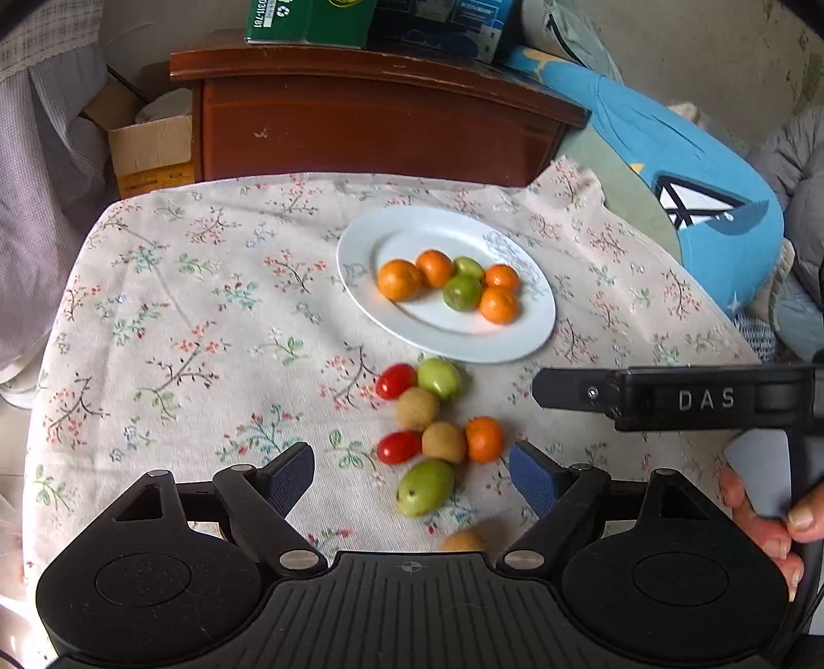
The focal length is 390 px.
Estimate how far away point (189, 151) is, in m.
0.395
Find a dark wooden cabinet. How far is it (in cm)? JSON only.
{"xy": [371, 134], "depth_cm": 36.8}
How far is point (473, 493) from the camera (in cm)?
22.3
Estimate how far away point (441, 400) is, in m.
0.248
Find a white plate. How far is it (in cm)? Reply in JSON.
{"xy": [438, 345], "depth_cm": 27.7}
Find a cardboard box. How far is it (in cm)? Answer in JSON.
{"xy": [150, 150], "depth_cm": 36.4}
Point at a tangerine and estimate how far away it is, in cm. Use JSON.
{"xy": [484, 439], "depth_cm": 22.2}
